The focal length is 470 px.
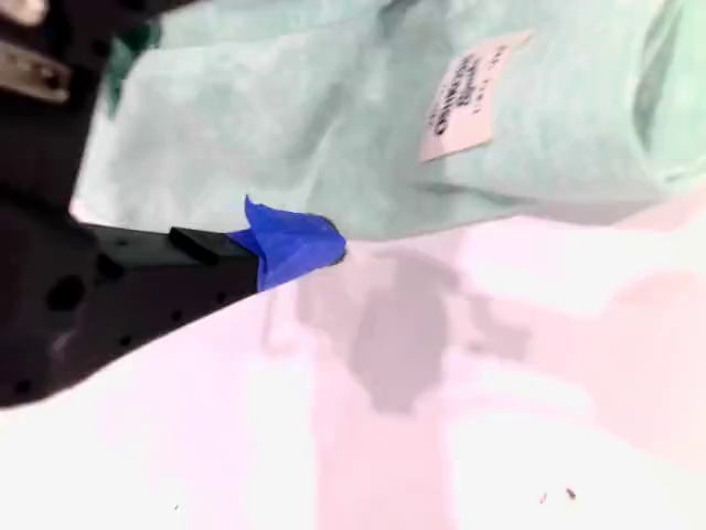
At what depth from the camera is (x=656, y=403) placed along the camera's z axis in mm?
97

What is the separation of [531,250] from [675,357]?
1.39 inches

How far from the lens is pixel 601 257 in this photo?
0.327ft

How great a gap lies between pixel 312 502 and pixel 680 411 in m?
0.118

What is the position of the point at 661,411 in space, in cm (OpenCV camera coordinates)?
(5.6, 3.4, 9.6)

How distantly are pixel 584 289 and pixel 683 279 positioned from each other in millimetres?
17

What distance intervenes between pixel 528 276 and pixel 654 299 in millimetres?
24

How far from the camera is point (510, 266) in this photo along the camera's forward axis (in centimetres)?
11.1

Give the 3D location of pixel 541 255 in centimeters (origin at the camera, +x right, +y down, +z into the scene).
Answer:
(3.7, 0.0, 10.7)

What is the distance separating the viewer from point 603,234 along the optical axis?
0.099 metres

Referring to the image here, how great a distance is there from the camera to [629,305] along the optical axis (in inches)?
3.84

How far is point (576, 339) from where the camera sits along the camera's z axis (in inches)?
4.09

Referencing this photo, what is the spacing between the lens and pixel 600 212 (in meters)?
0.099

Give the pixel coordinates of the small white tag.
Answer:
[469,93]

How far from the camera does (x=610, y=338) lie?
100mm
